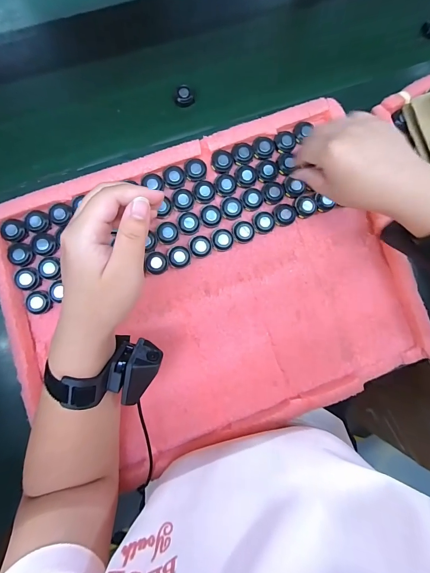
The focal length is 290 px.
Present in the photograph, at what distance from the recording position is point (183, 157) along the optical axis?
36.3 cm

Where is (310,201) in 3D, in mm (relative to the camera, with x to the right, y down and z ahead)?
(127, -116, 386)

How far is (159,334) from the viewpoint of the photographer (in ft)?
1.225

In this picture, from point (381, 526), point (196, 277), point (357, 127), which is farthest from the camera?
point (196, 277)

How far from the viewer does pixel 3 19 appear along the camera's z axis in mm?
388

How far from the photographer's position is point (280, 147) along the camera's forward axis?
0.386 m

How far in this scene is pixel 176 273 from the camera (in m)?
0.375

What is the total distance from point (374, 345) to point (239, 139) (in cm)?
33.3

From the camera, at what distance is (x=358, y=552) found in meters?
0.220

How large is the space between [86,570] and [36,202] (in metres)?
0.363

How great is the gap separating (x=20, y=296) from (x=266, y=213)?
0.331 meters

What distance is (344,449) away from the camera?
29.0 cm

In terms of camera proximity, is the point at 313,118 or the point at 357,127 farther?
the point at 313,118

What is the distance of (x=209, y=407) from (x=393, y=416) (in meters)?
0.590

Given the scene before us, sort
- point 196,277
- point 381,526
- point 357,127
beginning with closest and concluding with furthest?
1. point 381,526
2. point 357,127
3. point 196,277

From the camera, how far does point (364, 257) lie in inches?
16.17

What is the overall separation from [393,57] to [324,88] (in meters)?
0.140

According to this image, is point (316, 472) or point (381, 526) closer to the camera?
point (381, 526)

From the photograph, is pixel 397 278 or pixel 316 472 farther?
pixel 397 278

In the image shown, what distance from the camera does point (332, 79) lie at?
468 mm

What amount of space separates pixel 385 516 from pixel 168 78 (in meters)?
0.557

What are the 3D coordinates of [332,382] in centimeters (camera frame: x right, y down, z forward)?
(15.1, 12.1, 39.7)

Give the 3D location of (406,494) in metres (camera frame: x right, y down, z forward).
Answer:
(0.142, 0.153, 0.239)
